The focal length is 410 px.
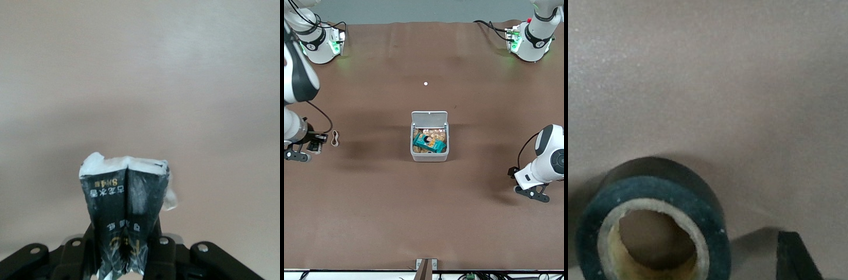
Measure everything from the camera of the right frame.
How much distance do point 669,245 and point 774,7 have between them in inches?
3.56

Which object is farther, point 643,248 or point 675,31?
point 643,248

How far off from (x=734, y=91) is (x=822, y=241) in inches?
2.49

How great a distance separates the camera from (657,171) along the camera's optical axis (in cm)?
13.1

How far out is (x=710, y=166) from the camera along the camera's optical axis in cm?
14.3

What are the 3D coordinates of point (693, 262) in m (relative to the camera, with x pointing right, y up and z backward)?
(-0.005, -0.043, -0.149)

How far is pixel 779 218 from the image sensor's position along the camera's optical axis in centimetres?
15.0

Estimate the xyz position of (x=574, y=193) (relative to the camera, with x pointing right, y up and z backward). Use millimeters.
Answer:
(-47, -19, -145)

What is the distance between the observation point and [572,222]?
14.8cm

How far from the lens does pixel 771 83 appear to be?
0.14 m

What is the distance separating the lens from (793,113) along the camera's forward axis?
0.14 metres

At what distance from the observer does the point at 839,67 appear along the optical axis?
0.13m

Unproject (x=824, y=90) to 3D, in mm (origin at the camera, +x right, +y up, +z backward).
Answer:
(39, 16, -137)

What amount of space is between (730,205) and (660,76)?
0.05m

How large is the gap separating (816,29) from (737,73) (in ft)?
0.10

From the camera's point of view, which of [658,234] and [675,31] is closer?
[675,31]

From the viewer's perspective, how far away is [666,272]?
0.15m

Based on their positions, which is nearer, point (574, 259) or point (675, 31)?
point (675, 31)

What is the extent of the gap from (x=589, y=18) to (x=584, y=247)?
2.90 inches

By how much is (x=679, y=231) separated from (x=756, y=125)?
47 millimetres

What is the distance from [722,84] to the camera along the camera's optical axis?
5.31 inches
